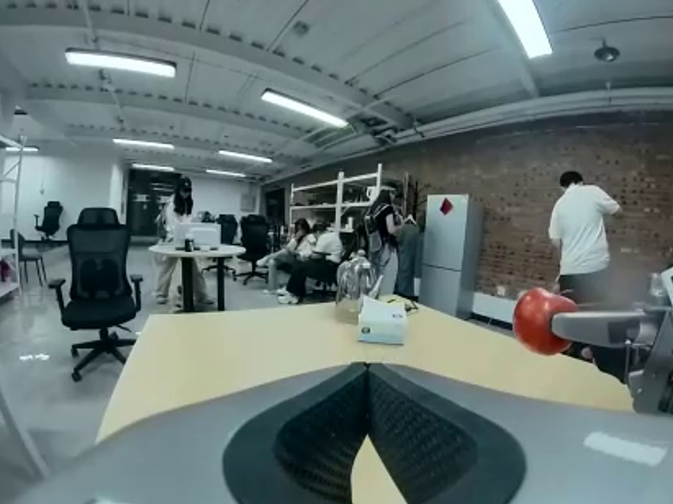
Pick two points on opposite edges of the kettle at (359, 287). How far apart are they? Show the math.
Real size ≈ 13.6 cm
Opposite edges: (338, 286), (379, 288)
Size in pixels = √((379 - 338)² + (288 - 286)²) = 41 px
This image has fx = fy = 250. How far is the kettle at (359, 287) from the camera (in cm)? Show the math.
Distance from the camera = focal length · real size / size in pixels = 250 · 13.6 / 41 = 82.9 cm
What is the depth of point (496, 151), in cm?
269.8
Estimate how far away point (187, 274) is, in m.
2.08
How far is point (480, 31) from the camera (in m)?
1.57
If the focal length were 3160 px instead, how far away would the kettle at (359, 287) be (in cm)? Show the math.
Distance from the camera = focal length · real size / size in pixels = 3160 · 13.6 / 41 = 1048.2 cm
